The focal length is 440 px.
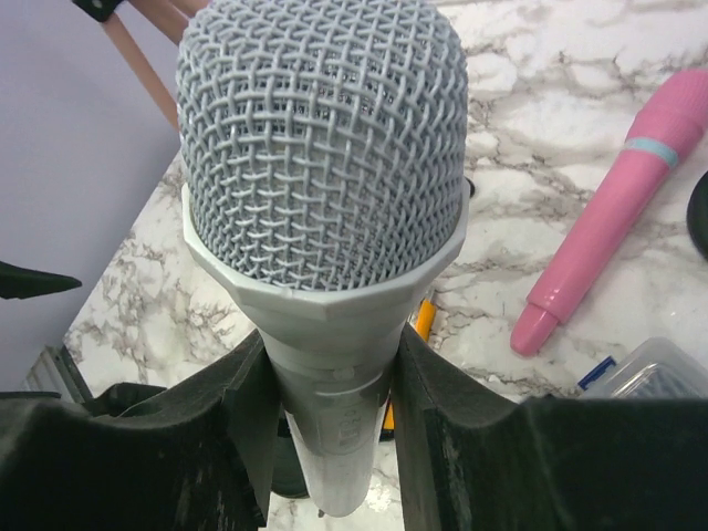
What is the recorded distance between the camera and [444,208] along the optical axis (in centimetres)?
7.3

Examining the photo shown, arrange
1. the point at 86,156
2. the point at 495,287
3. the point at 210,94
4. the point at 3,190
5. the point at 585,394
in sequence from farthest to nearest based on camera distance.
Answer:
the point at 86,156
the point at 3,190
the point at 495,287
the point at 585,394
the point at 210,94

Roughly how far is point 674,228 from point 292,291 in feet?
1.105

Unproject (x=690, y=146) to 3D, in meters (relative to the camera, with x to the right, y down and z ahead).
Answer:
(0.235, -0.086, 0.302)

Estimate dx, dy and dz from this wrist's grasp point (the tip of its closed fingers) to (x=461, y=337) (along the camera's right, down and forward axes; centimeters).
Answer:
(9.3, 3.9, 21.5)

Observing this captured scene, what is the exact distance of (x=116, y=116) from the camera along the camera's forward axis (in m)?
0.777

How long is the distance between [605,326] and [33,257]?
0.867 meters

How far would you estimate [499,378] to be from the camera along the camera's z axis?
334 millimetres

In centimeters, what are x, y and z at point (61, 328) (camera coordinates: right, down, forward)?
(-56.3, 11.3, 81.6)

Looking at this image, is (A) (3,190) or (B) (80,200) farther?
(B) (80,200)

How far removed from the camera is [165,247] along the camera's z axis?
2.323 ft

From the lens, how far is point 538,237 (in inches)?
14.24

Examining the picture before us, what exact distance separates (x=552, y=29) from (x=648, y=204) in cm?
23.2

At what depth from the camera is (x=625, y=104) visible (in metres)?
0.365

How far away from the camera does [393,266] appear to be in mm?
72

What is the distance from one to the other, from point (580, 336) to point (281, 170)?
312 millimetres

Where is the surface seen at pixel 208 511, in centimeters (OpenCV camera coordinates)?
(-2.3, 3.8, 6.7)

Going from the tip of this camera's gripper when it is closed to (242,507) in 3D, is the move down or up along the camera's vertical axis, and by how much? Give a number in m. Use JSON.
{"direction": "down", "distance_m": 0.026}

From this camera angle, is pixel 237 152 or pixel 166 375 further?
pixel 166 375

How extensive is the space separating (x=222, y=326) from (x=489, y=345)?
0.338 meters

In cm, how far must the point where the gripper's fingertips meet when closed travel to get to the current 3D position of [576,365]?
23.2

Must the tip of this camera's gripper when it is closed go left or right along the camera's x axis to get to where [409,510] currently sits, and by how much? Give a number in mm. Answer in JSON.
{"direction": "right", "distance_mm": 17}

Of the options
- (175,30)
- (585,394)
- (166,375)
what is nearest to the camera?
(585,394)

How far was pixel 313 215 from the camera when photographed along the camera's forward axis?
6.5cm

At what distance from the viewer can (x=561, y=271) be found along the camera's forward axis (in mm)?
309

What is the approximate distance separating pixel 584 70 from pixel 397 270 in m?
0.430

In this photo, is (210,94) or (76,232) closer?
(210,94)
